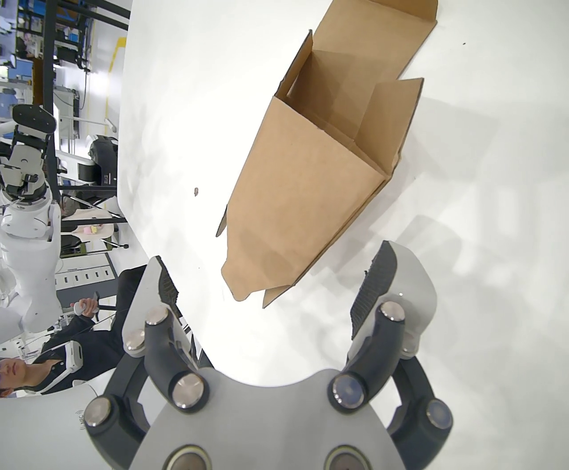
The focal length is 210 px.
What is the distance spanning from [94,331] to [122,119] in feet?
3.635

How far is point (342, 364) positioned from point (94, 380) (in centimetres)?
57.4

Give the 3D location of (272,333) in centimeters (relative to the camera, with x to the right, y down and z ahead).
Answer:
(-0.2, 10.7, 24.4)

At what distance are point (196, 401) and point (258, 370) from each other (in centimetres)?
25.0

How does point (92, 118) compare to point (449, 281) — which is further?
point (92, 118)

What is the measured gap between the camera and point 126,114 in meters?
0.480

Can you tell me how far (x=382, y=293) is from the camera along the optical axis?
83mm

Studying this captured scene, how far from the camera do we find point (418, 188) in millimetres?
130

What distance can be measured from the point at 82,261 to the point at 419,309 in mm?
3341

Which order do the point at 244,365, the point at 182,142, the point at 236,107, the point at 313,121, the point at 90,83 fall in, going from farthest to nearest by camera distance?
the point at 90,83 → the point at 182,142 → the point at 244,365 → the point at 236,107 → the point at 313,121

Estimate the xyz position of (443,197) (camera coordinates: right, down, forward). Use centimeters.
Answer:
(10.1, -2.4, 12.2)

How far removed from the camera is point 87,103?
3148mm

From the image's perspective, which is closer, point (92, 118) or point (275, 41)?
point (275, 41)

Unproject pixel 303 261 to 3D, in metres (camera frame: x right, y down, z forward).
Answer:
(0.016, 0.014, 0.125)

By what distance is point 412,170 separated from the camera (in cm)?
13.1

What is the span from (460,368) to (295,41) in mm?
271

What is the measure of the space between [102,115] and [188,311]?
138.45 inches

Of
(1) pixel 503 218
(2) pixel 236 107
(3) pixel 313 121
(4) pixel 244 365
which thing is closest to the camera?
(1) pixel 503 218

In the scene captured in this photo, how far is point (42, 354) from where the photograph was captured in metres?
0.922

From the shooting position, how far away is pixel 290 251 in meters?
0.131

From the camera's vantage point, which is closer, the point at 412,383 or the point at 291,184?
the point at 412,383

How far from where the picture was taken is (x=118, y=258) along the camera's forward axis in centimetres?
268.9

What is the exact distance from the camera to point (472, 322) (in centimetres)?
12.0
